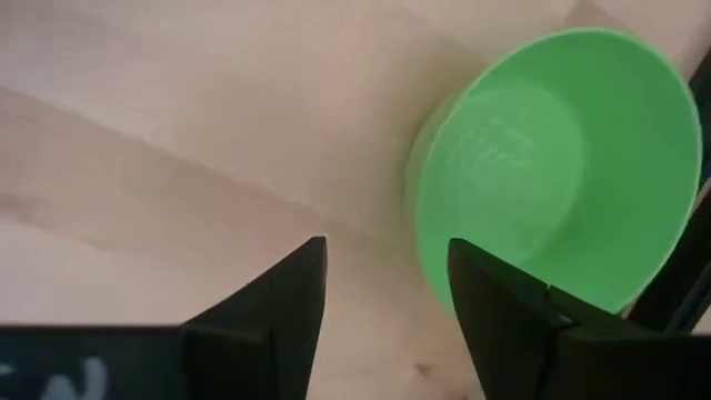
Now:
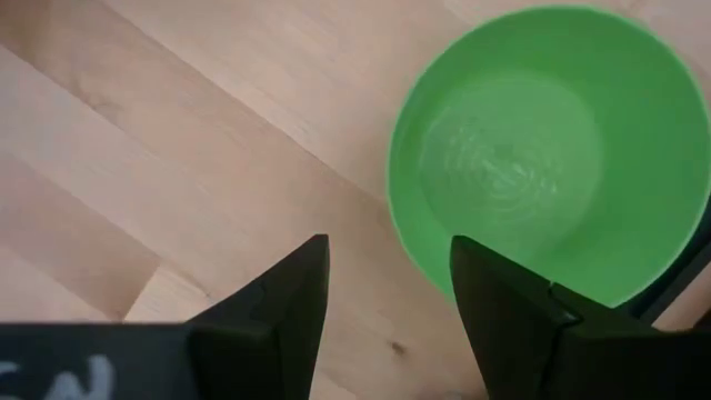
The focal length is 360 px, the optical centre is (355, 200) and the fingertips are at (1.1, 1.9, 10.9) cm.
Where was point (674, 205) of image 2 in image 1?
[663, 205]
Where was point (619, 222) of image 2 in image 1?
[610, 221]
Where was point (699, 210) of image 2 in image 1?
[686, 210]
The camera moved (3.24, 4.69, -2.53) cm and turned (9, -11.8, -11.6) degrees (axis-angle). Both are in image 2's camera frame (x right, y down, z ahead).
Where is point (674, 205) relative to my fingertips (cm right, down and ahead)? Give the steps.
Match in image 1: (663, 205)
Lens distortion: small
Corrected for the turn = (663, 205) rotated by (-9, 11.8, 11.6) degrees = (819, 359)
Disparity in y = 359 - 205 = 154 px
Pixels from centre = 359 - 200 = 159 px
Depth = (focal length * move down - pixels from centre * move ahead) / disparity = (360 * 4.69 - 159 * (-2.53)) / 154 = (1688.4 - (-402.27)) / 154 = 2090.67 / 154 = 13.6 cm
Right of the camera = (x - centre x) * depth / focal length = (674 - 355) * 13.6 / 360 = 12.1 cm
Down from the camera = (y - centre y) * depth / focal length = (205 - 200) * 13.6 / 360 = 0.2 cm
From the fingertips = (right, down, depth) - fingertips = (12.1, 0.2, 13.6) - (1.1, 1.9, 10.9) = (11.0, -1.7, 2.7) cm
Is that point where the fingertips would close? no
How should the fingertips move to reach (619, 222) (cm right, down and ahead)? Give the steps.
Match in image 1: (610, 221)
Lens distortion: small
Corrected for the turn = (610, 221) rotated by (-9, 11.8, 11.6) degrees = (737, 361)
Disparity in y = 361 - 222 = 139 px
Pixels from centre = 361 - 200 = 161 px
Depth = (focal length * move down - pixels from centre * move ahead) / disparity = (360 * 4.69 - 161 * (-2.53)) / 139 = (1688.4 - (-407.33)) / 139 = 2095.73 / 139 = 15.1 cm
Right of the camera = (x - centre x) * depth / focal length = (619 - 355) * 15.1 / 360 = 11.1 cm
Down from the camera = (y - centre y) * depth / focal length = (222 - 200) * 15.1 / 360 = 0.9 cm
From the fingertips = (right, down, depth) - fingertips = (11.1, 0.9, 15.1) - (1.1, 1.9, 10.9) = (10.0, -1.0, 4.2) cm
Is that point where the fingertips would close? no
